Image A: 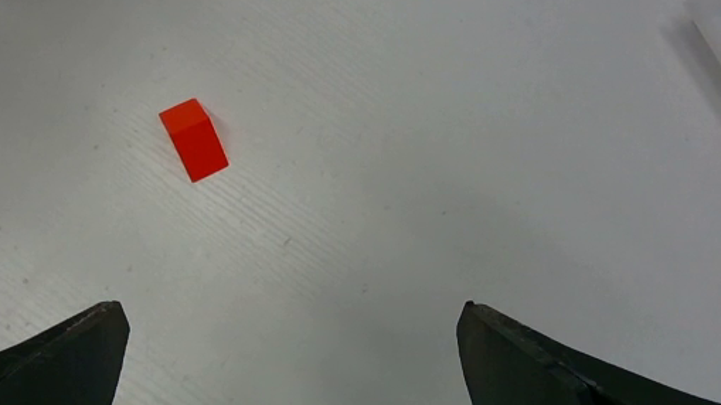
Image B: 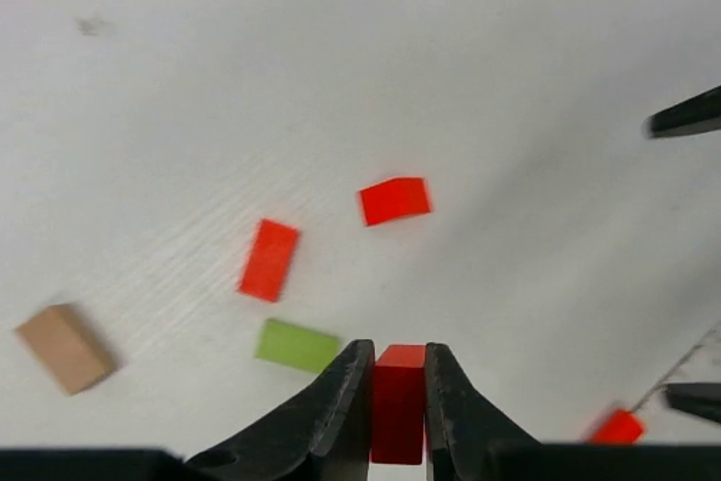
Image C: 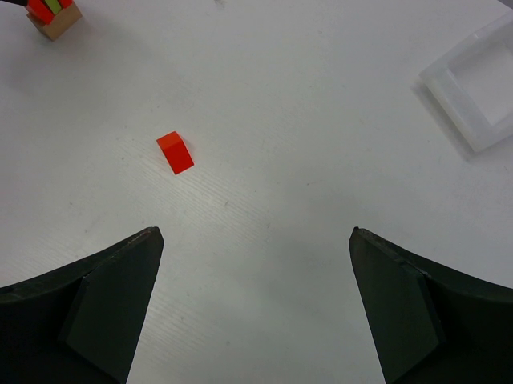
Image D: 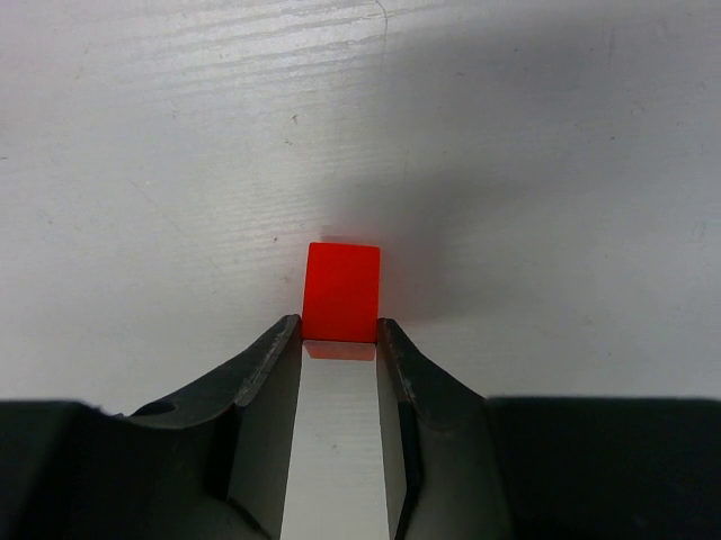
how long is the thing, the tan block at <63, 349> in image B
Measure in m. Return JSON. {"answer_m": 0.051}
